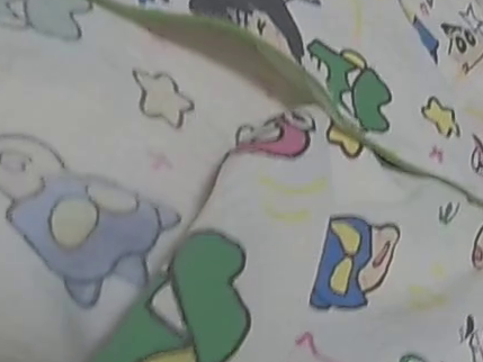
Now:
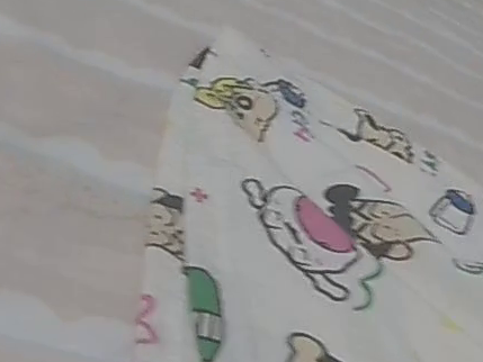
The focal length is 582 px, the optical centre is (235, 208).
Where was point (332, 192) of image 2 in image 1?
out of view
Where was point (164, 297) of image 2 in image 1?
out of view
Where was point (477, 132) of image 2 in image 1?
out of view
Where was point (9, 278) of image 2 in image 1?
out of view
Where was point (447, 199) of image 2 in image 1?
out of view
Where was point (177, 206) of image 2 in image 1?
out of view
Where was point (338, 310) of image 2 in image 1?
out of view
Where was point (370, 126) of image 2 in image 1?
out of view
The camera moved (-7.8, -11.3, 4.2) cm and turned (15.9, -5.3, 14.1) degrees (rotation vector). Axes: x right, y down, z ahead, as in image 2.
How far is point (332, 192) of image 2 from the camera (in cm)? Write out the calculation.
In image 1: out of view, so can't triangulate
Depth by eye ≈ 27.5 cm
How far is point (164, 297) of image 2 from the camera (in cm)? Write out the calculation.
In image 1: out of view, so can't triangulate
Depth by eye ≈ 18.6 cm
